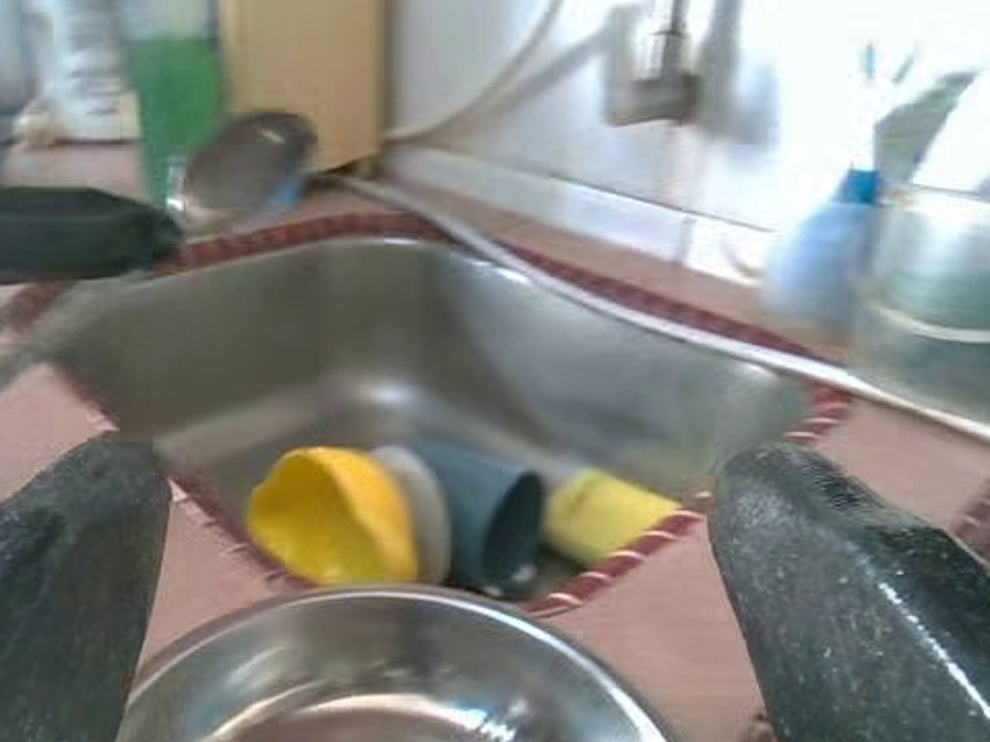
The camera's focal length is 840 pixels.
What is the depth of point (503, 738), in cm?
21.7
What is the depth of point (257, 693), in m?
0.22
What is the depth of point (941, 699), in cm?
6.1
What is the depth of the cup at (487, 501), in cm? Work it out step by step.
Real size ~ 8.3 cm
Edges: (470, 449), (512, 577)
Apparent size = sqrt((512 - 470)**2 + (577 - 449)**2) = 135 px
Depth = focal length * real size / apparent size = 840 * 8.3 / 135 = 51.6 cm
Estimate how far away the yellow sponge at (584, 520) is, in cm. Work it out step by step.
Real size ~ 6.7 cm
Edges: (550, 545), (634, 485)
Apparent size = sqrt((634 - 550)**2 + (545 - 485)**2) = 103 px
Depth = focal length * real size / apparent size = 840 * 6.7 / 103 = 54.6 cm
